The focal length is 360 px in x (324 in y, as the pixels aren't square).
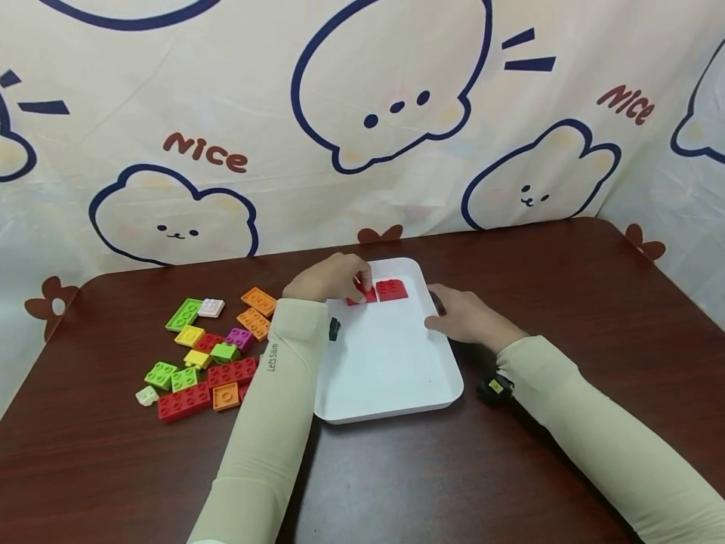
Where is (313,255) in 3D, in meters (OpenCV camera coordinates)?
(-0.094, -0.034, 0.684)

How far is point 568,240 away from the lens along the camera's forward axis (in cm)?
67.4

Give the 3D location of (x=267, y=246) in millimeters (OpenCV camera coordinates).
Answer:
(-172, -52, 654)

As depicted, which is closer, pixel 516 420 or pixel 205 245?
pixel 516 420

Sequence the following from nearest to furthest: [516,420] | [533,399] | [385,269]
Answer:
1. [533,399]
2. [516,420]
3. [385,269]

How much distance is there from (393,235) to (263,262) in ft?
0.82

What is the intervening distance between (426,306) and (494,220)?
236 mm

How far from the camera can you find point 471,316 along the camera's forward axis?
0.44m

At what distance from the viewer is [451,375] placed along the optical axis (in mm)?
457

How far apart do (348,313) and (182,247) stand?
32.0cm

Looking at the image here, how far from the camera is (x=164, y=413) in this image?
44.7 cm

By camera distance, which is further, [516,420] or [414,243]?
[414,243]

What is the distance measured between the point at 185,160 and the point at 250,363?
0.32 meters

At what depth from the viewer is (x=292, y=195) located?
57.1cm

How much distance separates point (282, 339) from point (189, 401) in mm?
168

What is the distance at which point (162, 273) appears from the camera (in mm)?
662

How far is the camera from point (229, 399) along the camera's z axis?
18.45 inches

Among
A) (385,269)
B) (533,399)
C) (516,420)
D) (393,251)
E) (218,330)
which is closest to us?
(533,399)

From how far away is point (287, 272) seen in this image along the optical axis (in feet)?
2.15

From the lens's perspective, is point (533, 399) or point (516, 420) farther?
point (516, 420)

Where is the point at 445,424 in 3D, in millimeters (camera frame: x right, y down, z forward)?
(100, 204, 436)

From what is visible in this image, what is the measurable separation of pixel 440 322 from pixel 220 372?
304mm

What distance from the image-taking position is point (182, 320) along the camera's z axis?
1.833 feet
